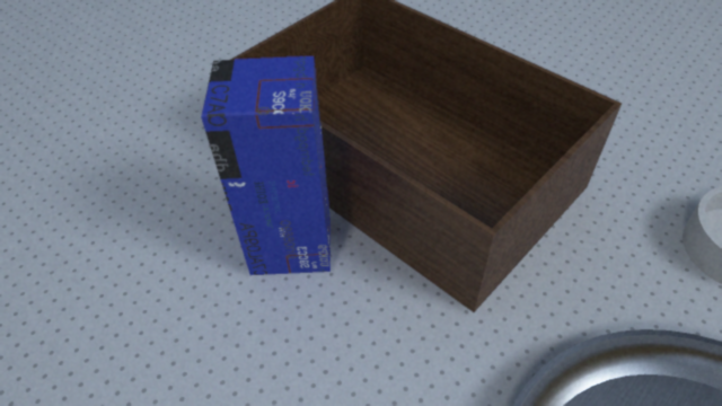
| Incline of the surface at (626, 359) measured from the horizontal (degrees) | 36° |
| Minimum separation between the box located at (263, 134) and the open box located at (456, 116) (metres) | 0.005 meters |
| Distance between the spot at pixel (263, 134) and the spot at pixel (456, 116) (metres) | 0.178 meters |
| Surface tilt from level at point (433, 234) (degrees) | 90° |
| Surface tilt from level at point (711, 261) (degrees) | 89° |
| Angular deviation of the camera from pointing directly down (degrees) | 41° |
